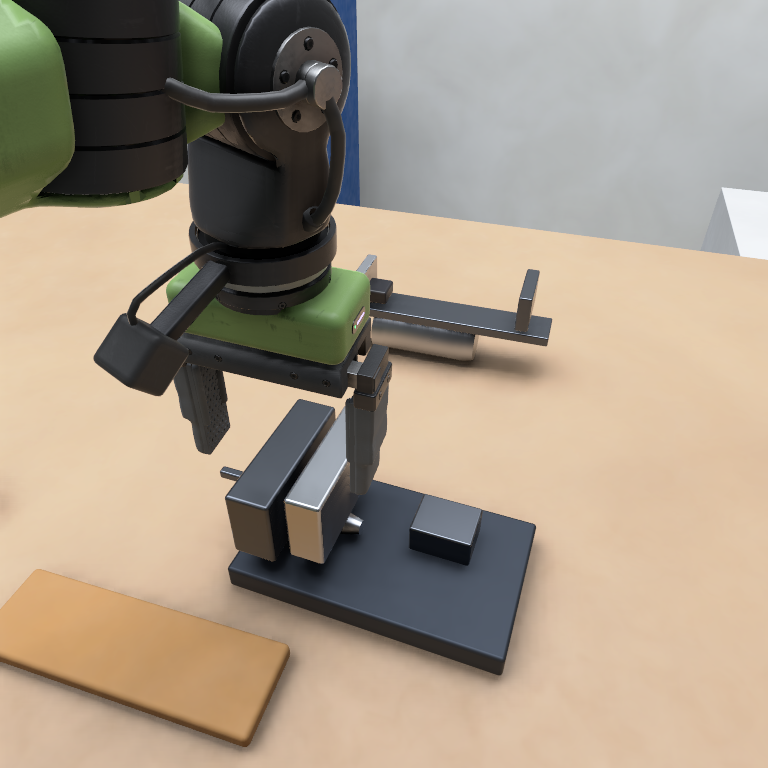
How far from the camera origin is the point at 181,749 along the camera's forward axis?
1.370 feet

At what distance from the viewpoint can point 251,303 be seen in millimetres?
300

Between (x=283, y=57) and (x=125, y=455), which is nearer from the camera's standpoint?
(x=283, y=57)

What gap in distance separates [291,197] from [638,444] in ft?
1.639

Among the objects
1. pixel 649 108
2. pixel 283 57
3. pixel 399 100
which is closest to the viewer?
pixel 283 57

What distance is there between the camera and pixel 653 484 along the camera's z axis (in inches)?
23.81

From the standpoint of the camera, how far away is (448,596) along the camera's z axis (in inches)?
19.02

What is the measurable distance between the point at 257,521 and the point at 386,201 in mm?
2547

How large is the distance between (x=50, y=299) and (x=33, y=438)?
290 millimetres

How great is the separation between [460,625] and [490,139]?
240.5 centimetres

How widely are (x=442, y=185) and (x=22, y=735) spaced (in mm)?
2577

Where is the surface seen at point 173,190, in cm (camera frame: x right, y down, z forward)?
(-38.3, -35.2, 117.4)

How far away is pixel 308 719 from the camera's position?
1.421 ft

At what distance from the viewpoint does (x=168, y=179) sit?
0.221 meters

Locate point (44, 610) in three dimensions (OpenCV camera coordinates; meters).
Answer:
(-0.253, 0.169, 0.481)

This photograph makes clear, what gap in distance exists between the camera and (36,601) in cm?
48.7

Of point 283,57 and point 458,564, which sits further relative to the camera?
point 458,564

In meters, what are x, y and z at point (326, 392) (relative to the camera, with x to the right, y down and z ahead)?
(-0.030, 0.004, 0.331)

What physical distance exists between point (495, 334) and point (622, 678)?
1.203ft

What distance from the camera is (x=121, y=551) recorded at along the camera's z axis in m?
0.541

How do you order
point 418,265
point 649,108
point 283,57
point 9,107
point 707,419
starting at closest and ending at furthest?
point 9,107
point 283,57
point 707,419
point 418,265
point 649,108

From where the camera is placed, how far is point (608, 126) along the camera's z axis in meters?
2.395

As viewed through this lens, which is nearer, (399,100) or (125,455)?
(125,455)
